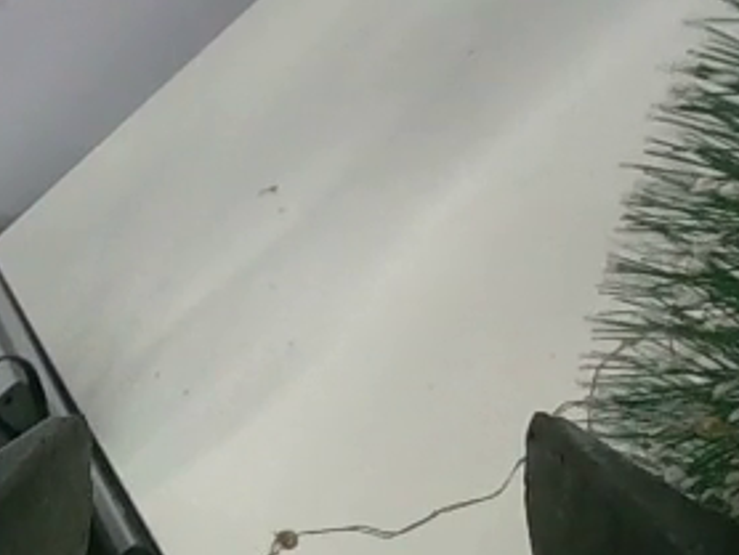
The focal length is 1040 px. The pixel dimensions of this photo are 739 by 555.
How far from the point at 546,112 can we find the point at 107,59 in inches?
14.70

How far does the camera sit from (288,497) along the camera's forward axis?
19.23 inches

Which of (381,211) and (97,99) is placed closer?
(381,211)

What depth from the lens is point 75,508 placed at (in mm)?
137

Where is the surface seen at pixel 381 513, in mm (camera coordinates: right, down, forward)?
(5, 105, 459)

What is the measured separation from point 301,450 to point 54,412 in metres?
0.19

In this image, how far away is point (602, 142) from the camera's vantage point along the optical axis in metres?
0.53

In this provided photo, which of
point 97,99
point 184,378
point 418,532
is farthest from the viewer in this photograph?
point 97,99

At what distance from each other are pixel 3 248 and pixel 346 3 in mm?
299

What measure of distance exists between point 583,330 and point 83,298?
0.34 metres

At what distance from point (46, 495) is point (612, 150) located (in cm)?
44.0

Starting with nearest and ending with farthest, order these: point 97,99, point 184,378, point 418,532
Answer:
point 418,532, point 184,378, point 97,99

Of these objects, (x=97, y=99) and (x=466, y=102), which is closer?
(x=466, y=102)

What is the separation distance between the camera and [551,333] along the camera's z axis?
1.558 feet

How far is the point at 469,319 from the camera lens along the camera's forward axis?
50.1 centimetres

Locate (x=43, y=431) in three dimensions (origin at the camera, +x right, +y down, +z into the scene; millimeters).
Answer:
(-43, 20, 135)

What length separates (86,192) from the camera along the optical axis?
728mm

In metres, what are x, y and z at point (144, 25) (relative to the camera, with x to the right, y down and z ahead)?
(-0.170, -0.190, 0.783)

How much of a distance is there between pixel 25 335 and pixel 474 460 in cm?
34.2

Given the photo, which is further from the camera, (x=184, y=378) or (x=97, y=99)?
(x=97, y=99)

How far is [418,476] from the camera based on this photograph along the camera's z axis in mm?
462

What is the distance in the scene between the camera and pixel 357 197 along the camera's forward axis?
59.1cm

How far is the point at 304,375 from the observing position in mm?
531
